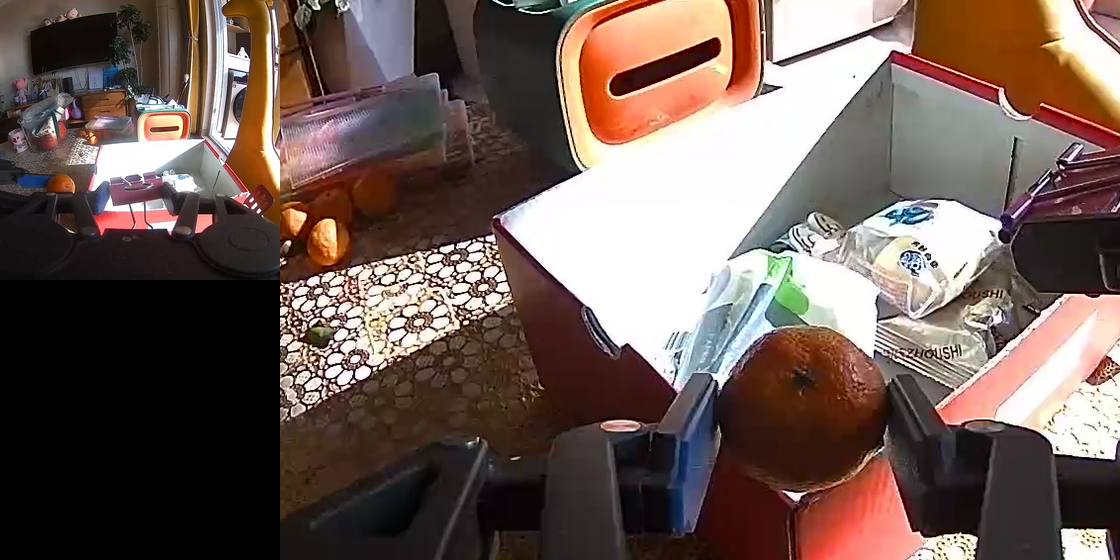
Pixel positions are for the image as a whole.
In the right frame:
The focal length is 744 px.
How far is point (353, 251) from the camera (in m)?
0.475
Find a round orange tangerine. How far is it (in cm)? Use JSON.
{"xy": [804, 408], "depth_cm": 13.0}
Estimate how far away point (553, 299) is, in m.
0.289
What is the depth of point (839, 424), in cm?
13.0
